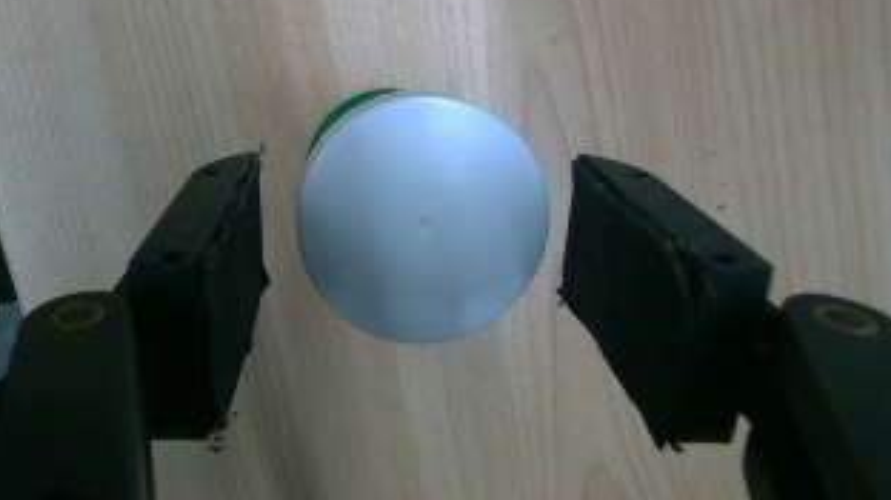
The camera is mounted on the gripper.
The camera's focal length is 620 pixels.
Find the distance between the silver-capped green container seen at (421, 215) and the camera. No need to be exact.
4 in.

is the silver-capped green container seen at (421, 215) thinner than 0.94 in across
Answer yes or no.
No.

